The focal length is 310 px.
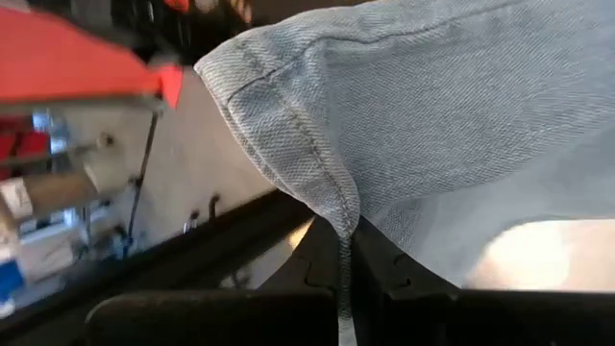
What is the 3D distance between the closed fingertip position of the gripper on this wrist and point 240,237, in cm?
13.8

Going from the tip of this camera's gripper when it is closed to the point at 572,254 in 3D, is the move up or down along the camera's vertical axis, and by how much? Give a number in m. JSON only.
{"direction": "down", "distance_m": 0.047}

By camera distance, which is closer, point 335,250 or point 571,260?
point 335,250

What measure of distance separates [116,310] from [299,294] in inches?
0.82

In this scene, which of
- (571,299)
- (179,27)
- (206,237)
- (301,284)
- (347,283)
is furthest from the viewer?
(179,27)

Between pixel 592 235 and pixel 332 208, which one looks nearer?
pixel 332 208

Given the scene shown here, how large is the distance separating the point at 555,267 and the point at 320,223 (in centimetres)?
27.7

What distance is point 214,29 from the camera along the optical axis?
345mm

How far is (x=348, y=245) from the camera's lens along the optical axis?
3.39 inches

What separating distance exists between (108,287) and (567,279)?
0.345 m

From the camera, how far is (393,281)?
0.062 m

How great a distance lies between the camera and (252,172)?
175.1 centimetres

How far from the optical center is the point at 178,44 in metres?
0.317

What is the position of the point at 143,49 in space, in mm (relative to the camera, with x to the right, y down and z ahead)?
(-166, -126, 309)

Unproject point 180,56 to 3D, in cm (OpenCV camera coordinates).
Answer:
(-13.5, -12.4, 32.3)

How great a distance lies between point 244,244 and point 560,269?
0.265 meters

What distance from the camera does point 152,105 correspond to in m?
2.250

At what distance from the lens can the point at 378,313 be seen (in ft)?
0.208

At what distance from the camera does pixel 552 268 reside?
0.265 meters

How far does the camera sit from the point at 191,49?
1.077 feet

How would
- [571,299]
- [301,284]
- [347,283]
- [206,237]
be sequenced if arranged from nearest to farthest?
[571,299] < [301,284] < [347,283] < [206,237]

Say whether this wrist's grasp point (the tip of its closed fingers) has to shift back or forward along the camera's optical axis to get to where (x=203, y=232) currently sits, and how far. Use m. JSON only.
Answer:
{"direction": "forward", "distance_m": 0.115}

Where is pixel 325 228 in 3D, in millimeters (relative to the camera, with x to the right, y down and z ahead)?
(5, 15, 89)

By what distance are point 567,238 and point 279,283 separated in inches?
11.49

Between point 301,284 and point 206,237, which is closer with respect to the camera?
point 301,284

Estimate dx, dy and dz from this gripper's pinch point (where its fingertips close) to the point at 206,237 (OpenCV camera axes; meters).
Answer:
(-0.084, 0.027, 0.112)

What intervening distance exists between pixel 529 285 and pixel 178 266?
0.982 ft
